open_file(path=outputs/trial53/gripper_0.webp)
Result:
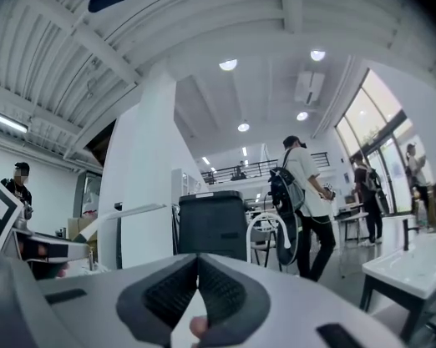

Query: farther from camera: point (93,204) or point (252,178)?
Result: Point (252,178).
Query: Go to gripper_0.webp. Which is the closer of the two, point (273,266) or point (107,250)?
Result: Point (107,250).
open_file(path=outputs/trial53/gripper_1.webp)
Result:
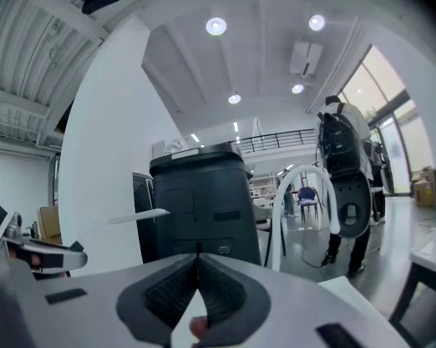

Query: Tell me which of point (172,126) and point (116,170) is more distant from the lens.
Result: Point (172,126).
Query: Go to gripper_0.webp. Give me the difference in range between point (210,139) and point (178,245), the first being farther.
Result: 5.56 m.
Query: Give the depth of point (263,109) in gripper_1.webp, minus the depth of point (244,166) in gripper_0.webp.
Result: -1.00 m.
